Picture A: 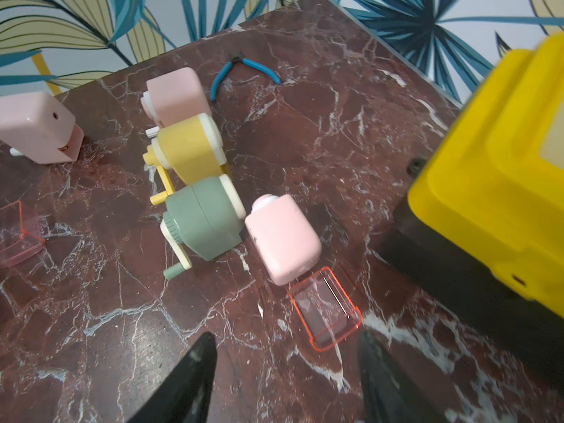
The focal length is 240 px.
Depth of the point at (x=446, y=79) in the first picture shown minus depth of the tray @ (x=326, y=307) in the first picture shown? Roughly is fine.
5 inches.

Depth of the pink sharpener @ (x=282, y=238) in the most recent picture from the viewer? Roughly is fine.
9 inches.

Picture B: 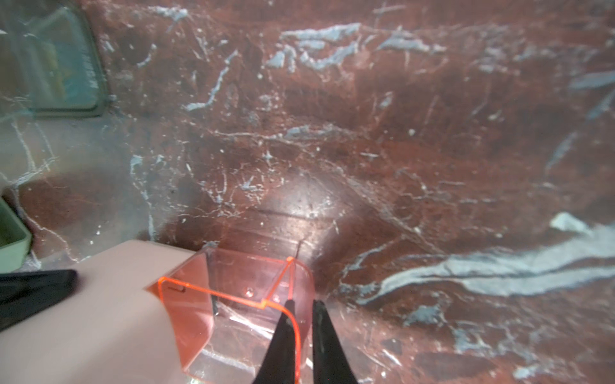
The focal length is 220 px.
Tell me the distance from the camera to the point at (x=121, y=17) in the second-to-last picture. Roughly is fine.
17 inches.

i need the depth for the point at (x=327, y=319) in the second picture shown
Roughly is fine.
3 inches.

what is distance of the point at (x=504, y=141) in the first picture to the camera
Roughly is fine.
5 inches.

